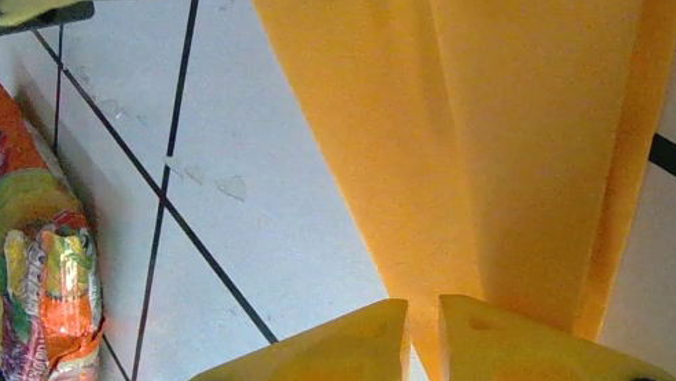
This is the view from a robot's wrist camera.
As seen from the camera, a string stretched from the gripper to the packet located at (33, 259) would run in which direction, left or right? left
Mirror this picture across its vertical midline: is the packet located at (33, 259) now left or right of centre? right
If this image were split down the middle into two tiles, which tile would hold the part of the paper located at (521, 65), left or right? right
